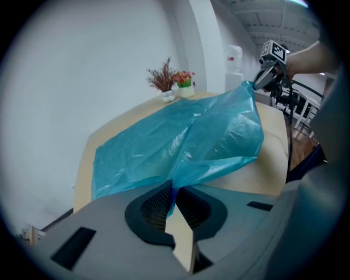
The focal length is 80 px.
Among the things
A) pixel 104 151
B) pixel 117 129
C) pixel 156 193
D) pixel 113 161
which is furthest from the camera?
pixel 117 129

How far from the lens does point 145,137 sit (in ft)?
1.016

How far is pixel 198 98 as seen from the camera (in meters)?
0.521

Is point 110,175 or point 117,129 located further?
point 117,129

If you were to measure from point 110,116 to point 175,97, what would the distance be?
0.619m

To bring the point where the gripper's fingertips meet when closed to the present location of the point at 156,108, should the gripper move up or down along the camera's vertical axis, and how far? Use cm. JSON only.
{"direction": "up", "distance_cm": 26.9}

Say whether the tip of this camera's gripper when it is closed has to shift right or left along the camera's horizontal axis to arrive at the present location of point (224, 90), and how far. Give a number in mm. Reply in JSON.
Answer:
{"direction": "right", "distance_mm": 828}

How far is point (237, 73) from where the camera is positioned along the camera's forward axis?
0.925m

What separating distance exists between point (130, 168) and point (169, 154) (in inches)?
5.05

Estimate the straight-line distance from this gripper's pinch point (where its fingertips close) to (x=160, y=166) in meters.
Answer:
0.103

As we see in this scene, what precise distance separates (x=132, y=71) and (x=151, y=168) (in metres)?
0.852

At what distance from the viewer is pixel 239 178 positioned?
0.141 m

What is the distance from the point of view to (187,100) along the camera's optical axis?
510mm

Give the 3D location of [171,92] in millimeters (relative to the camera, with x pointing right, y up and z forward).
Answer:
(-24, 328, 543)

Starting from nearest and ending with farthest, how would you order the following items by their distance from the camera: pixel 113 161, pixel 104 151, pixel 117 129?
1. pixel 113 161
2. pixel 104 151
3. pixel 117 129

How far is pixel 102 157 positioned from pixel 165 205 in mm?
374

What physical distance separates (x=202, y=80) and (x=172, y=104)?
71.1cm

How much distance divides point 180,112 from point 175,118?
58 mm

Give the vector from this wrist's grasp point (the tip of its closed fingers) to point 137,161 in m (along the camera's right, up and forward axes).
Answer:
(-0.120, -0.016, 0.126)

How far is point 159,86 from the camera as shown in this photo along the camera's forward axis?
50.4 cm

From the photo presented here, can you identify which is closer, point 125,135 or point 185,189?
point 185,189

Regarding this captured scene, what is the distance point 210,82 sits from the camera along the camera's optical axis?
89.4 cm

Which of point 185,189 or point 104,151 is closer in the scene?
point 185,189

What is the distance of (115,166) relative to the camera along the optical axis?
242mm

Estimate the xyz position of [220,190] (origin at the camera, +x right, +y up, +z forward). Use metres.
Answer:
(0.045, -0.051, 0.067)

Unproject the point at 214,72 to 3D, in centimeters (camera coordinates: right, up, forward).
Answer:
(52.3, 87.5, 85.6)

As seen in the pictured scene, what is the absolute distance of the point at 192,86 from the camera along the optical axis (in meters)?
0.537
